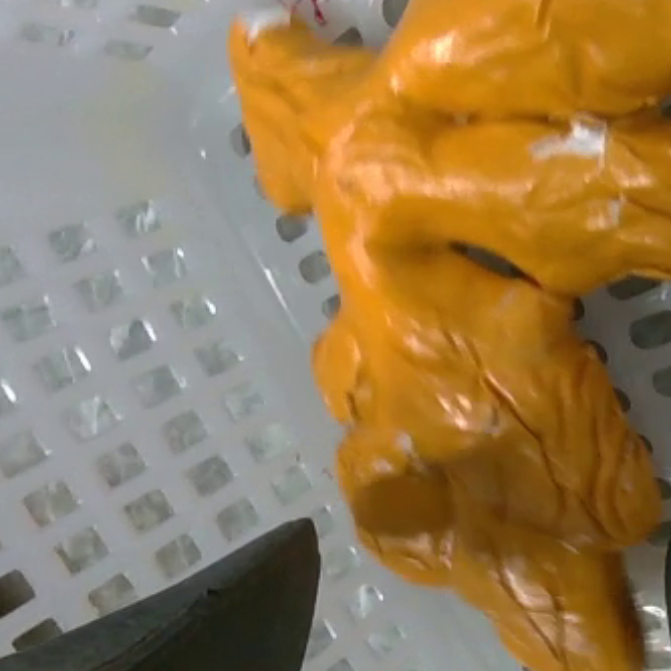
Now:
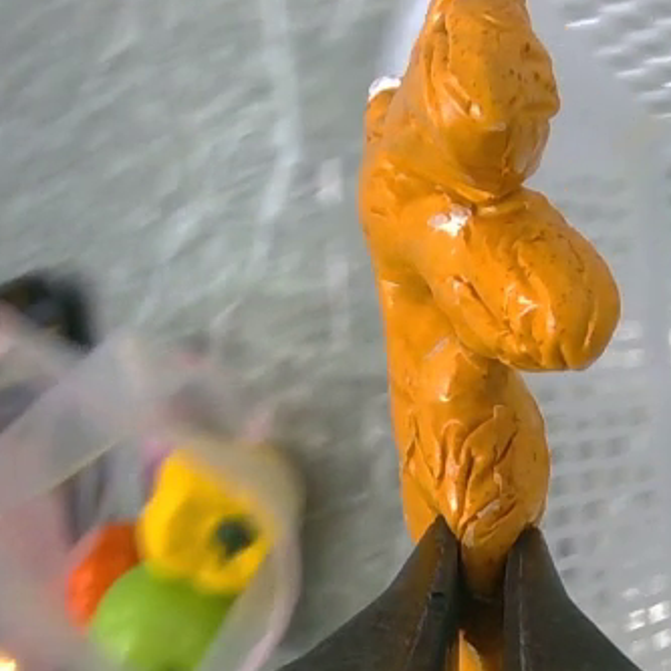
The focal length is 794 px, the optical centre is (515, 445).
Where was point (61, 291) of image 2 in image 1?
out of view
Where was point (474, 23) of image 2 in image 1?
moved
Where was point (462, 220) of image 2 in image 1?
moved
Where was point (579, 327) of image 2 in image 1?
moved
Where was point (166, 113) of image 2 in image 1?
out of view
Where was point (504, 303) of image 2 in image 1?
moved
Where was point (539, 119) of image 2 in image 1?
moved
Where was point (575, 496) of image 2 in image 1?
hidden
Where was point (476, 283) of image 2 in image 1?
moved
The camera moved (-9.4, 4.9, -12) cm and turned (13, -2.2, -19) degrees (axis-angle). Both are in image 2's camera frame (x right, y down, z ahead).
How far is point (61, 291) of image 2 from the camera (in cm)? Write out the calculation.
In image 1: out of view, so can't triangulate
Depth by eye ≈ 56.8 cm
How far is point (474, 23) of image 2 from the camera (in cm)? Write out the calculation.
In image 1: it moved, so can't triangulate
Depth by eye ≈ 10.1 cm
